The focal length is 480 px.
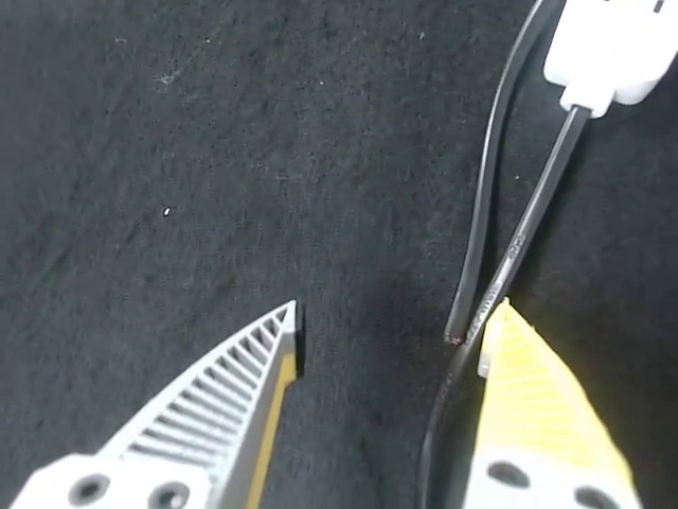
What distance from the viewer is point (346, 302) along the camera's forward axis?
0.143 metres

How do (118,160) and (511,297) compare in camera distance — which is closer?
(511,297)

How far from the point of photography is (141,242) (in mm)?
168

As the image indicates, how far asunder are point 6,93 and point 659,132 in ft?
0.775

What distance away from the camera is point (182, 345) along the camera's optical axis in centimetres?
15.6

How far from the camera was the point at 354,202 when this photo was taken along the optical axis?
0.147 metres

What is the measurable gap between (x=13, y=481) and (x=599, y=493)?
184 mm

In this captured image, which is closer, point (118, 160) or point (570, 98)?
point (570, 98)

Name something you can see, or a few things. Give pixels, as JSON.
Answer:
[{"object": "thin black cable", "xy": [519, 244]}]

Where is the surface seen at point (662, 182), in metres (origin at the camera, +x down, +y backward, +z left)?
(-0.019, -0.124, -0.084)

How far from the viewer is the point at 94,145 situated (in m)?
0.180

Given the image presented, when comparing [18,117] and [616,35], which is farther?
[18,117]

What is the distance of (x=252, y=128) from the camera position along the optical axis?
16.3cm

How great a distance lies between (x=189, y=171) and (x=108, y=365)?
0.071 metres

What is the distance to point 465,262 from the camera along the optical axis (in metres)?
0.134

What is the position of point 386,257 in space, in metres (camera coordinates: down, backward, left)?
(0.000, -0.142, -0.014)

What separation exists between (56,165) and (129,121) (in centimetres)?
3.5

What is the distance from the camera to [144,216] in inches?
6.65
